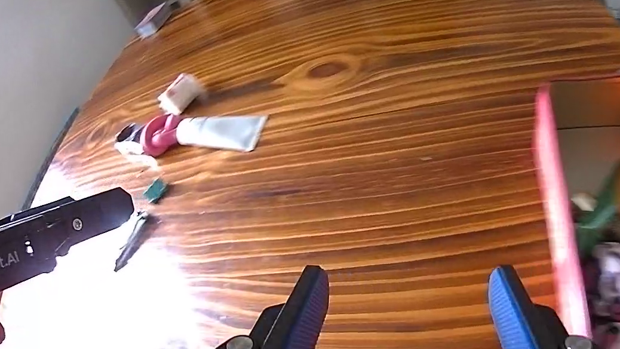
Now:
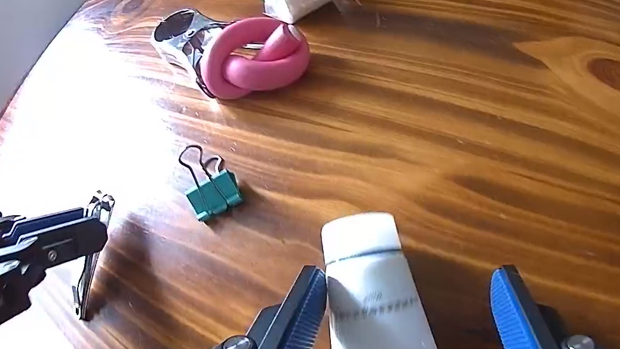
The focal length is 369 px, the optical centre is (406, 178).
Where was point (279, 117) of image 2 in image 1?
[179, 154]
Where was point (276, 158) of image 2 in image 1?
[179, 168]
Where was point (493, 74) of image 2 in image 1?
[262, 99]
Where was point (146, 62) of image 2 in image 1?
[116, 158]
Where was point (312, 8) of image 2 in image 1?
[187, 103]
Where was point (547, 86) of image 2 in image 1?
[285, 93]
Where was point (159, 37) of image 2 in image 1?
[119, 140]
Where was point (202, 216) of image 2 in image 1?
[152, 200]
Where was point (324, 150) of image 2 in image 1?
[196, 158]
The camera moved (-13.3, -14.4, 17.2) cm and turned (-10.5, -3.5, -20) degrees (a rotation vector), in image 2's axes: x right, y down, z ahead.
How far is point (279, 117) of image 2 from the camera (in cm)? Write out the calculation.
In image 1: (179, 154)
Lens distortion: too large to triangulate
Estimated depth ≈ 18.6 cm
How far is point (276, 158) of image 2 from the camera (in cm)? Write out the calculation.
In image 1: (179, 168)
Lens distortion: too large to triangulate
Estimated depth ≈ 17.4 cm
